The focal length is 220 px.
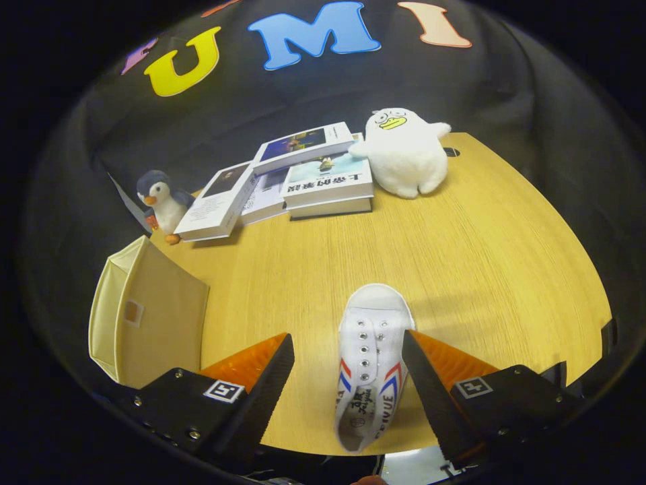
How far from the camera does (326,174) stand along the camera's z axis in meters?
0.40

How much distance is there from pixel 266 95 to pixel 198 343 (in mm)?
785

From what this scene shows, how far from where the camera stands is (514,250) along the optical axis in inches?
9.78

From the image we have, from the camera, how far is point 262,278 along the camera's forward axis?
0.37 m

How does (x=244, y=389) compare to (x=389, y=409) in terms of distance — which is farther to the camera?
(x=389, y=409)

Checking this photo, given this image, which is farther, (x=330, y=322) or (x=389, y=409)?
(x=330, y=322)

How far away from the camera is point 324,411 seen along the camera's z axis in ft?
0.66

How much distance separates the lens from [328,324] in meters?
0.28

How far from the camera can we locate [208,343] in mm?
310

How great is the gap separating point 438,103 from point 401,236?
24.67 inches

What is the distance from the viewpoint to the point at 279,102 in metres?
0.58

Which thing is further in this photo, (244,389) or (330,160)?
(330,160)

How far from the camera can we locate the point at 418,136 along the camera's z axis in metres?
0.32

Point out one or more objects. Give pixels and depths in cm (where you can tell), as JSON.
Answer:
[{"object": "white canvas shoe", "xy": [373, 351], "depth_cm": 19.6}, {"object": "white duck plush", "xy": [404, 151], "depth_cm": 33.0}, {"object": "small penguin plush", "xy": [160, 199]}, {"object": "cream fabric storage box", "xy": [145, 316]}, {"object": "wooden table", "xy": [488, 270], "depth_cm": 24.9}]

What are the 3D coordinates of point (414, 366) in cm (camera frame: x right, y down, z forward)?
(5.4, 8.8, 10.8)

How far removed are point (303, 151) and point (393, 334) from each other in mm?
422

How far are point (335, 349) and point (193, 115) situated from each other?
2.956 feet

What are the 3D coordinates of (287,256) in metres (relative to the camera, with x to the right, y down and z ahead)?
(-0.062, 0.028, 0.381)
